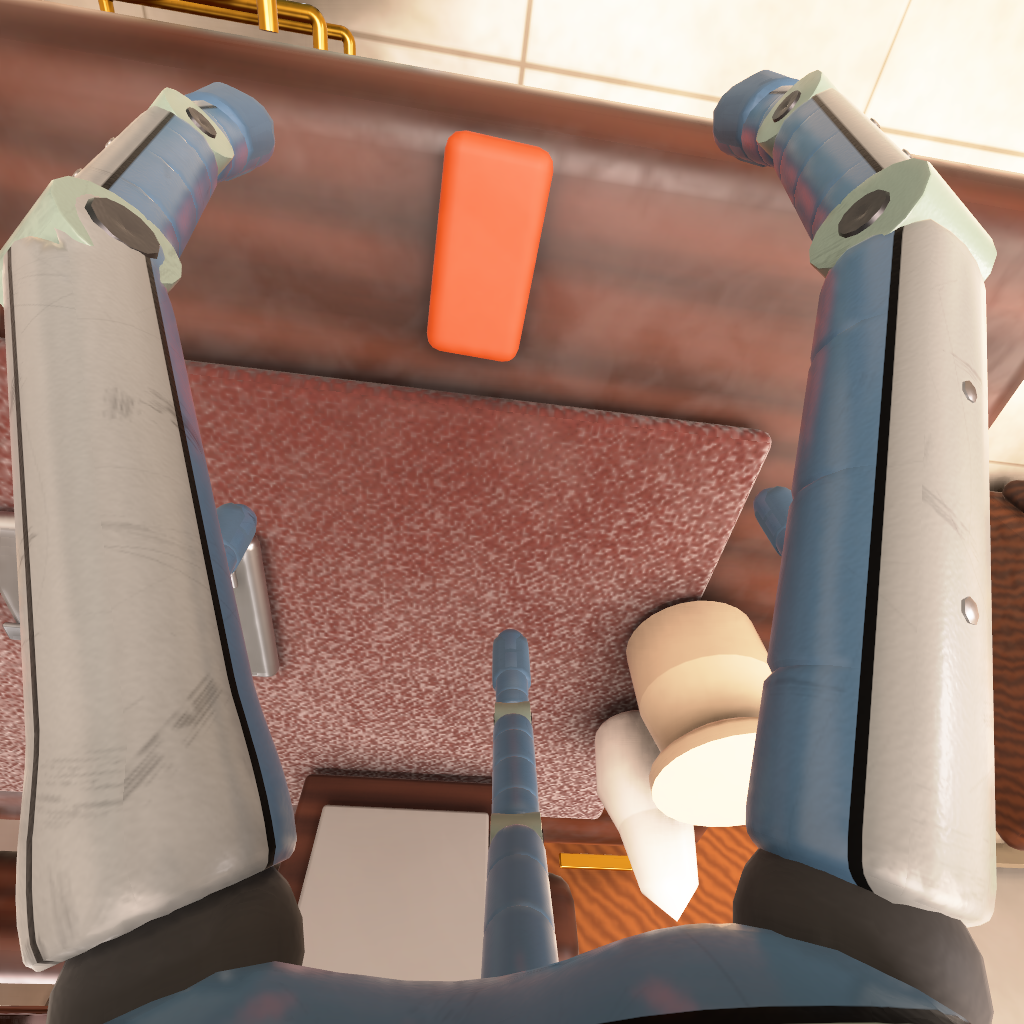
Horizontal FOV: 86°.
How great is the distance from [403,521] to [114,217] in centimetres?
30.7

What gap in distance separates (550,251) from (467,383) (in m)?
0.088

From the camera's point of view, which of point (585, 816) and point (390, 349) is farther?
point (585, 816)

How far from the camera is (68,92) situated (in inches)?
9.81

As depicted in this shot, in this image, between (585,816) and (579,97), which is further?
(585,816)

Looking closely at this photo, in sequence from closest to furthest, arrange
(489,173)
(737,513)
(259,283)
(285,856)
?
(285,856)
(489,173)
(259,283)
(737,513)

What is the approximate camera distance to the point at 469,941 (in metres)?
0.423

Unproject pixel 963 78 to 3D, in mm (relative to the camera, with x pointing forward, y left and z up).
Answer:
(929, -767, 737)

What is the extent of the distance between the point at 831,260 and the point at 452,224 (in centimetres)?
22.9

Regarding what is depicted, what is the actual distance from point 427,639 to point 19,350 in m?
0.398

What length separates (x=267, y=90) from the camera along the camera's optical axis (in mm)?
253

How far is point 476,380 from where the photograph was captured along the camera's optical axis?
33.2 cm

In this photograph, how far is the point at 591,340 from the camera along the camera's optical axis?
1.047ft

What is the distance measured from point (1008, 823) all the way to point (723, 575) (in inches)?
54.01

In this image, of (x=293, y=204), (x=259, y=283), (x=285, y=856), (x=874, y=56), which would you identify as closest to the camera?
(x=285, y=856)

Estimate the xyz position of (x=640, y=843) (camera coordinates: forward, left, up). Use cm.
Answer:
(38.6, -9.1, -23.4)

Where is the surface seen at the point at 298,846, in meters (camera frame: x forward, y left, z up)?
(0.468, 0.183, -0.286)

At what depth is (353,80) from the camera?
257mm

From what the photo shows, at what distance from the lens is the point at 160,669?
1.57 inches

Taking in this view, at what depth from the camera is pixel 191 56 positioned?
0.820 feet

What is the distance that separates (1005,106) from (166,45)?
4.368 feet

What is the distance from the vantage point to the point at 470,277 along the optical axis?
27.0 centimetres

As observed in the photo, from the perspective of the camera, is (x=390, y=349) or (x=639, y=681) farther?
(x=639, y=681)
